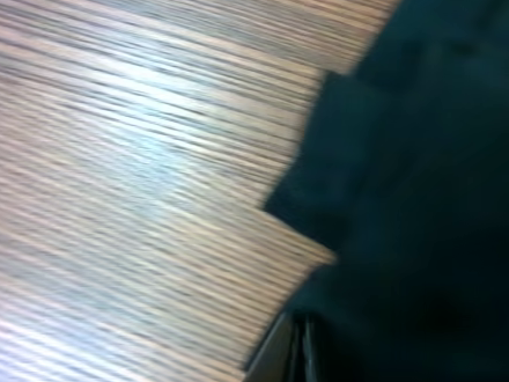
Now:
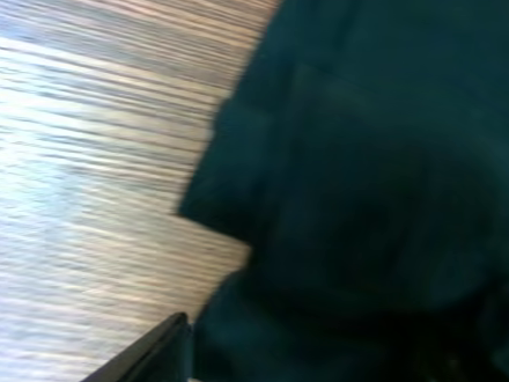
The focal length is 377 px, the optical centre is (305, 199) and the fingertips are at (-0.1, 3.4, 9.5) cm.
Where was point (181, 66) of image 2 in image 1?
[293, 47]
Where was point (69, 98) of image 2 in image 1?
[180, 75]
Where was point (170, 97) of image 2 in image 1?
[278, 81]
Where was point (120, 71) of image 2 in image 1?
[231, 49]
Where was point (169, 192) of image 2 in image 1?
[260, 183]
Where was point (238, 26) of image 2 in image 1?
[366, 5]
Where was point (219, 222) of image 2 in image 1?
[308, 225]
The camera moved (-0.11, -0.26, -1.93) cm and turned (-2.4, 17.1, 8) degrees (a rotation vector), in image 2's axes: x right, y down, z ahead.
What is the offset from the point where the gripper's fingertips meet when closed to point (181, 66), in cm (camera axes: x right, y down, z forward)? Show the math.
In image 1: (293, 47)
Lens distortion: small
Corrected for the turn = (293, 47) rotated by (2.4, -17.1, -8) degrees = (150, 29)
Shift in y = 29 - 66 = -37 px
Pixels from centre = 29 - 199 = -170 px
Depth = (focal length × move down - pixels from centre × move ahead) / shift = (377 × (-0.26) - (-170) × (-1.93)) / (-37) = (-98.02 - 328.1) / (-37) = -426.12 / (-37) = 11.5 cm
Right of the camera = (x - centre x) × depth / focal length = (181 - 305) × 11.5 / 377 = -3.8 cm
Down from the camera = (y - centre y) × depth / focal length = (66 - 199) × 11.5 / 377 = -4.1 cm
From the fingertips = (right, down, depth) - fingertips = (-3.8, -4.1, 11.5) - (-0.1, 3.4, 9.5) = (-3.7, -7.5, 2.0) cm
Between the fingers? no
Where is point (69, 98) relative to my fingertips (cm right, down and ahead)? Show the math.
In image 1: (180, 75)
Lens distortion: small
Corrected for the turn = (180, 75) rotated by (2.4, -17.1, -8) degrees = (12, 65)
Shift in x = 12 - 69 = -57 px
Pixels from centre = 12 - 305 = -293 px
Depth = (focal length × move right - pixels from centre × move ahead) / shift = (377 × (-0.11) - (-293) × (-1.93)) / (-57) = (-41.47 - 565.49) / (-57) = -606.96 / (-57) = 10.6 cm
Right of the camera = (x - centre x) × depth / focal length = (69 - 305) × 10.6 / 377 = -6.6 cm
Down from the camera = (y - centre y) × depth / focal length = (98 - 199) × 10.6 / 377 = -2.8 cm
From the fingertips = (right, down, depth) - fingertips = (-6.6, -2.8, 10.6) - (-0.1, 3.4, 9.5) = (-6.5, -6.2, 1.1) cm
Between the fingers? no
